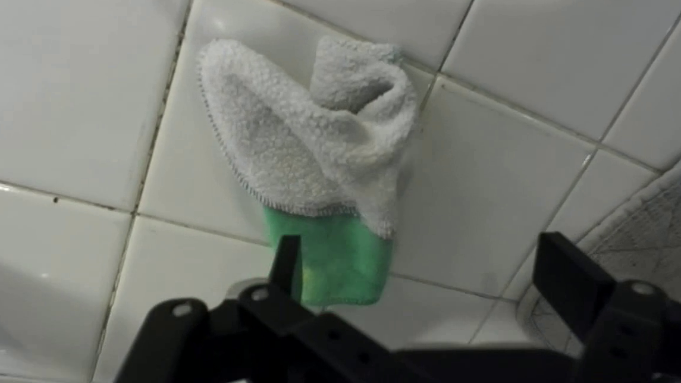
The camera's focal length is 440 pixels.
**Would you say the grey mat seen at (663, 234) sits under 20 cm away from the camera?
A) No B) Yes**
A

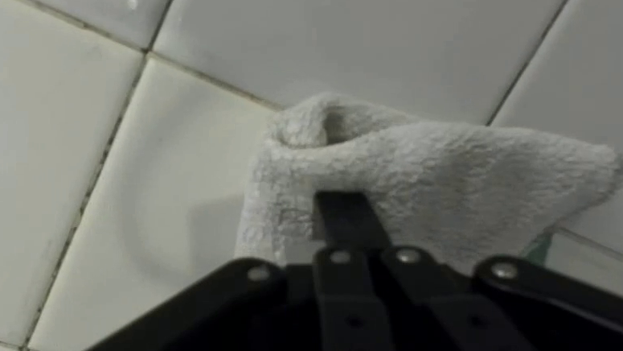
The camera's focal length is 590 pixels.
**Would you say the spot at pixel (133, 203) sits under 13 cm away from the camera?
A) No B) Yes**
A

